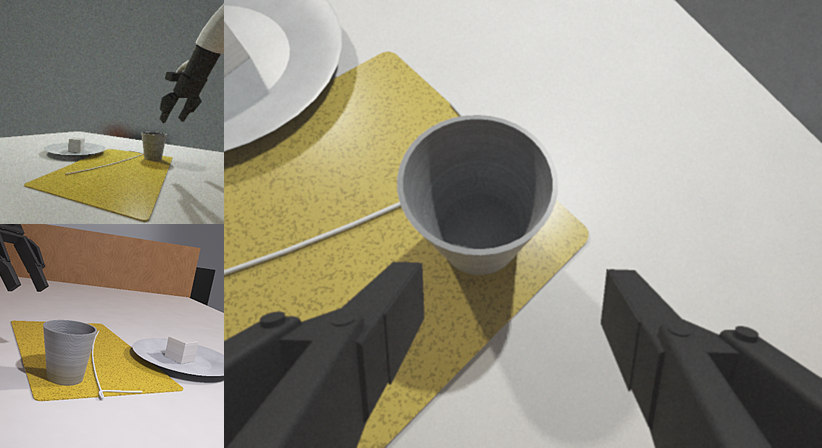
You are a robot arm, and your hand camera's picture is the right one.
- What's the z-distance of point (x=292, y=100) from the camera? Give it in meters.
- 0.292 m
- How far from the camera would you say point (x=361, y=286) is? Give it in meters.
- 0.254 m
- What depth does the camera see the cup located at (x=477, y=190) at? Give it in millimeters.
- 270 mm
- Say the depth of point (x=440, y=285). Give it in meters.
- 0.260 m
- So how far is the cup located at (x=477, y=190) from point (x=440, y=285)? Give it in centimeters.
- 7.7 cm
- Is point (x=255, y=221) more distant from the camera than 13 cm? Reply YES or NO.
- YES
